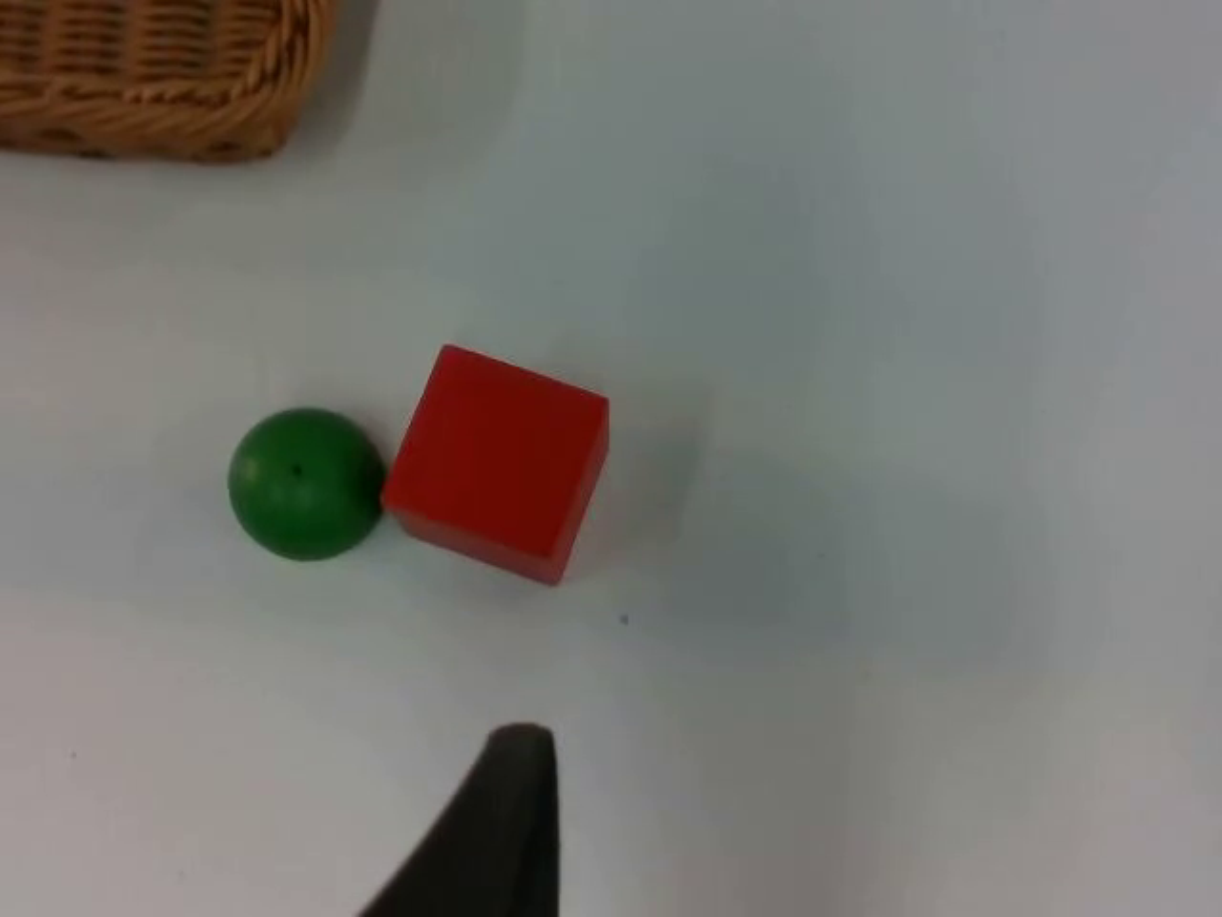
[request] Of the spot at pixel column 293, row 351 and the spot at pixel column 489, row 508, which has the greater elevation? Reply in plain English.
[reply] The spot at pixel column 489, row 508 is higher.
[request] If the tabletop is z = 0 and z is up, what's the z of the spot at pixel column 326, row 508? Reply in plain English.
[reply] Its height is 3.7 centimetres.
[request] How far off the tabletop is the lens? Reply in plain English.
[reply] The camera is at 35.4 centimetres.
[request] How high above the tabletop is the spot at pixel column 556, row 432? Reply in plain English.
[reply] It's 4.9 centimetres up.
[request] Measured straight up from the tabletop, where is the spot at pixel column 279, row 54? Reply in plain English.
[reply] It's 6.7 centimetres up.
